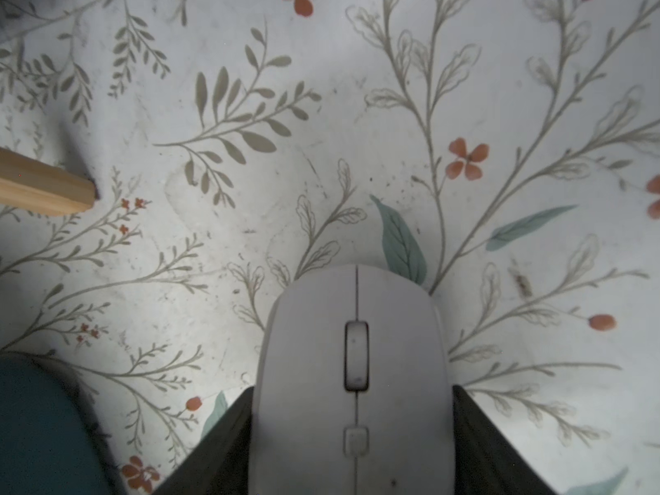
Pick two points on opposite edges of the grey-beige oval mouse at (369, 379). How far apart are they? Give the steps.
Actual size ~ 5.4 cm
Endpoints: (257, 379), (448, 379)
Size in pixels = 448 - 257 = 191 px
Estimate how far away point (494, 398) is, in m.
0.104
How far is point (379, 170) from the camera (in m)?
0.100
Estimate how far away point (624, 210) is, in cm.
9.0
